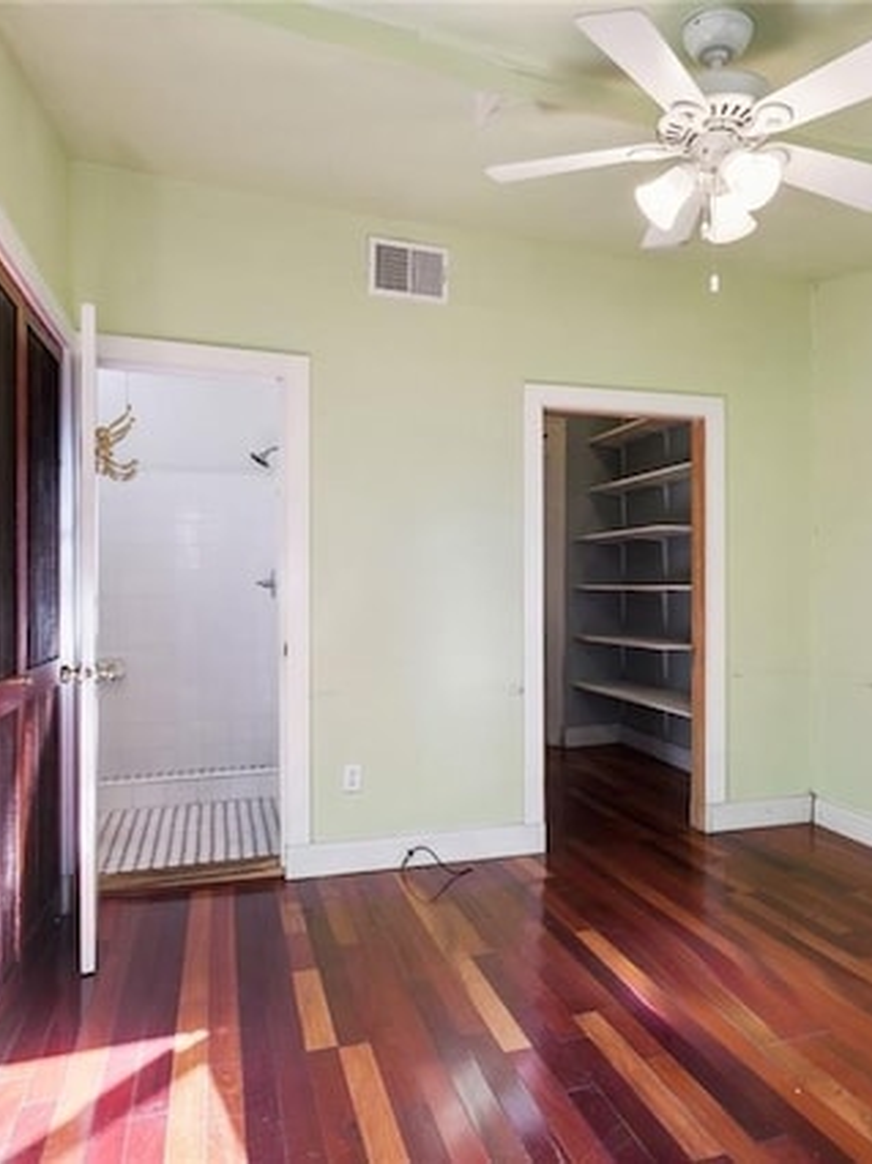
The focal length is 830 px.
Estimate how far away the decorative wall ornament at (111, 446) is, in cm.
406.2
